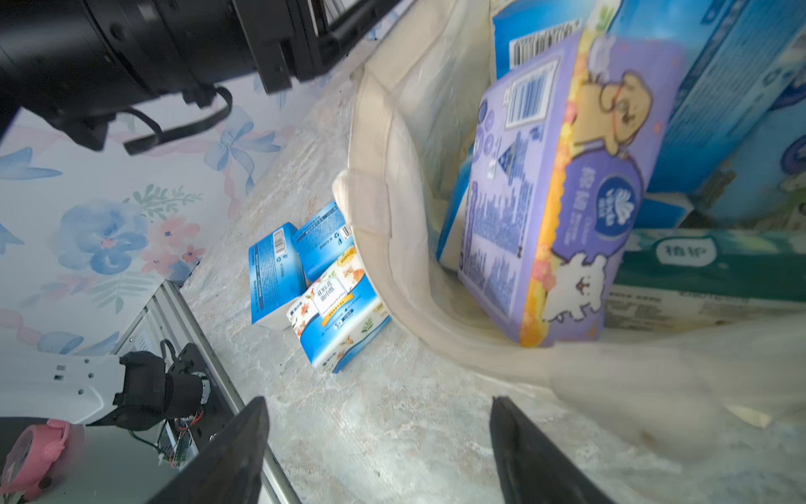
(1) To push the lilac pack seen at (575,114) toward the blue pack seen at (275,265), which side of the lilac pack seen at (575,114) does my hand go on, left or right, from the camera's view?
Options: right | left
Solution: right
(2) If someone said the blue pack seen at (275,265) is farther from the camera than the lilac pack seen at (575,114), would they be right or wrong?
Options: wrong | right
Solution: right
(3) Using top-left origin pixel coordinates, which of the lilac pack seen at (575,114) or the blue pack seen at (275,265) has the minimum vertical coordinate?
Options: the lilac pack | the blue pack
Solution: the lilac pack
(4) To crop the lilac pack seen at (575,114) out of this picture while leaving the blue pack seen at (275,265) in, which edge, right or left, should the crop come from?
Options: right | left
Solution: right
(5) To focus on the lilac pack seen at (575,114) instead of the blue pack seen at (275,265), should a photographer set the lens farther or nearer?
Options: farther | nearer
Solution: nearer
